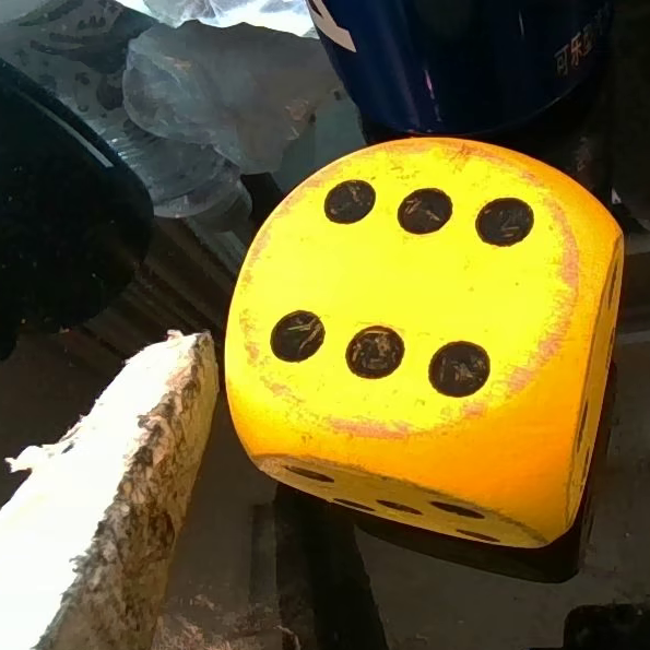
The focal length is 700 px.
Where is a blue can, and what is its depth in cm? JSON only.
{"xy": [465, 60], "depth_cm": 14.3}
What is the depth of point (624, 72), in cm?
16.4
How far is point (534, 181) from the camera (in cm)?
10.2
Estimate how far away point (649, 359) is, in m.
0.14
